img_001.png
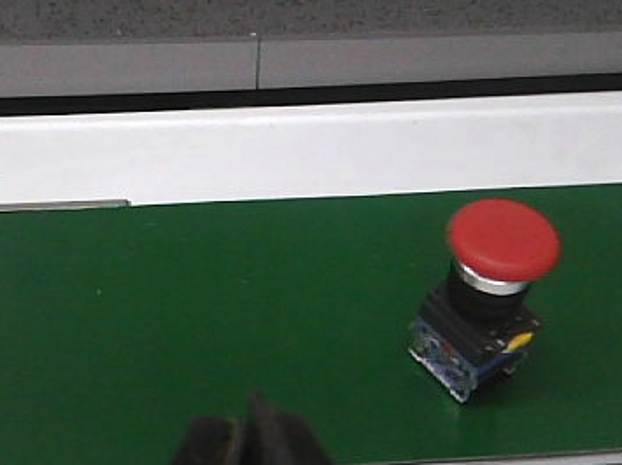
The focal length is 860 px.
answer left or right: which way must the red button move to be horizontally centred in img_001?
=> left
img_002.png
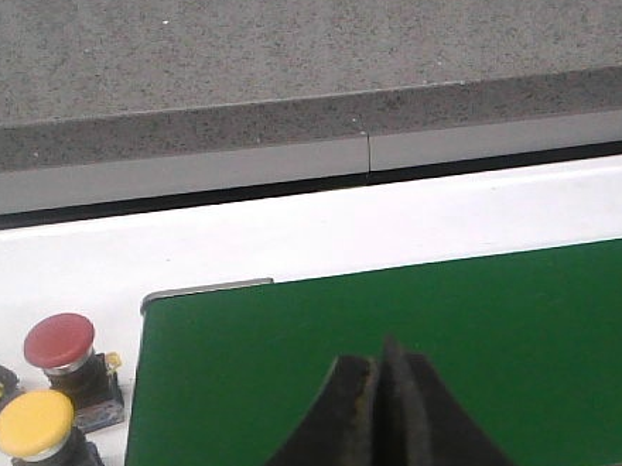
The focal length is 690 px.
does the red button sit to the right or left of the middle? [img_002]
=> left
